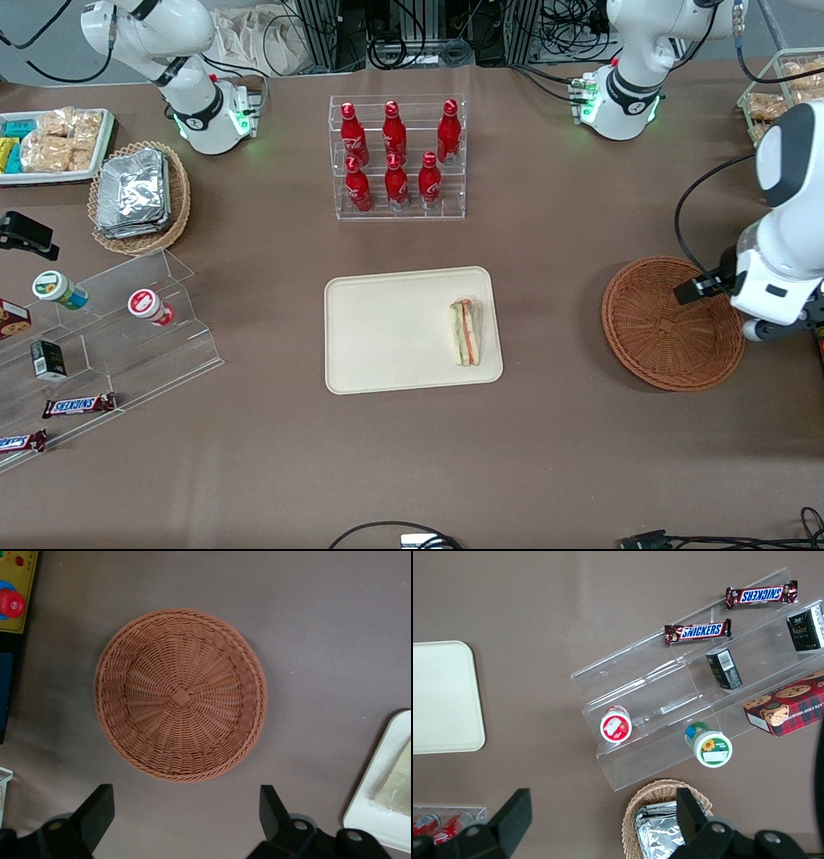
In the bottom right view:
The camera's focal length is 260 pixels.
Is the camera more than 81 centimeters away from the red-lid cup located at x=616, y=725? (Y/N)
N

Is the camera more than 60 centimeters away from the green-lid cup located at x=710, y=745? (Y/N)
N

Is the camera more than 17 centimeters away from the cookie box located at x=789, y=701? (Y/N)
Y

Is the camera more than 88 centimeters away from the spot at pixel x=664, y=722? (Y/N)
N

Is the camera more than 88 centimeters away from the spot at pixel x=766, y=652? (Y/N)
N

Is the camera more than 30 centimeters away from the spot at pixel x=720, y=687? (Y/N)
Y

